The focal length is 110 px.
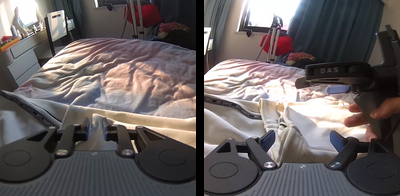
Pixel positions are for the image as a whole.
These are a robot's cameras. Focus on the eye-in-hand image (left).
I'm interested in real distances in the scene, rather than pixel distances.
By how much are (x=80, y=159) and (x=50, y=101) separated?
22.0cm

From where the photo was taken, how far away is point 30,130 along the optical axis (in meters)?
0.19

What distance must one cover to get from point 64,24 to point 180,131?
1512mm

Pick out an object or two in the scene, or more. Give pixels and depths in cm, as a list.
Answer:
- bed (123, 72): 32.1 cm
- white-backed chair (57, 25): 105.7 cm

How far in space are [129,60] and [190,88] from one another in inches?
8.74

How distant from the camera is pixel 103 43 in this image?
45.3 cm

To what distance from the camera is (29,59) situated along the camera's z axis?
1001mm

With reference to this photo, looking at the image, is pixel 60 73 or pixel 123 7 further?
pixel 123 7

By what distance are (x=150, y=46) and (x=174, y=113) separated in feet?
1.09

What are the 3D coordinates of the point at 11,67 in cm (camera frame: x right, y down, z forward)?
(-84.3, -28.8, 83.3)

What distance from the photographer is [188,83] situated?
9.70 inches

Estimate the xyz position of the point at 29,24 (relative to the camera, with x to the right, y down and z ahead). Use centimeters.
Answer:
(-98.0, -104.0, 112.8)

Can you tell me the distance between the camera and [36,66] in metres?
1.11

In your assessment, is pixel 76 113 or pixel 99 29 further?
pixel 99 29

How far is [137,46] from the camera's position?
0.41 m

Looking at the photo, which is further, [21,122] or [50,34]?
[50,34]

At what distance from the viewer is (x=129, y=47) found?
413 millimetres

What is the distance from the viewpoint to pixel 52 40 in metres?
1.09
